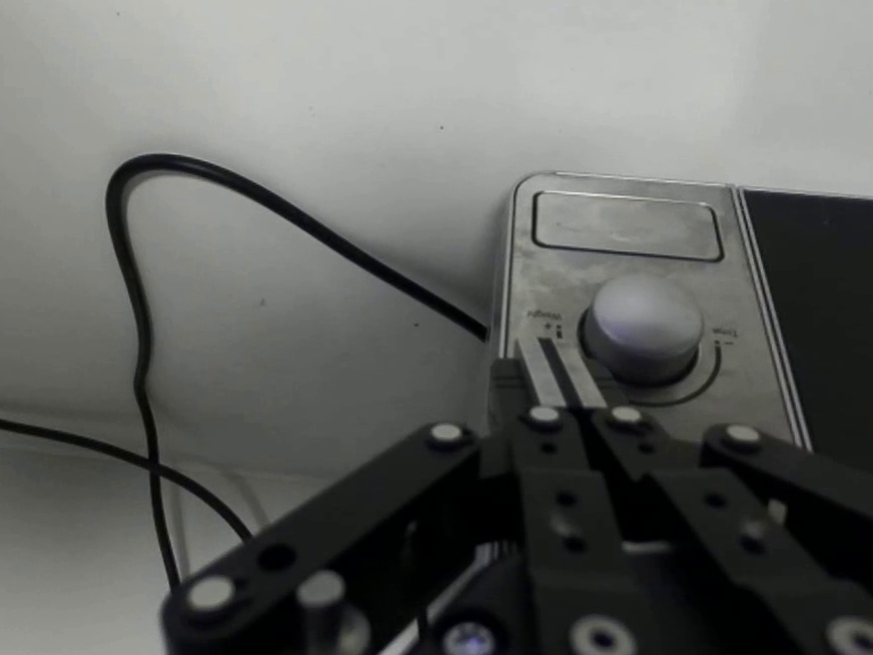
1. Check the length of the rectangular button. Tell me briefly.
Approximately 6.0cm.
2. Is the rectangular button or the round knob the nearer one? Answer in a sentence.
The round knob is closer.
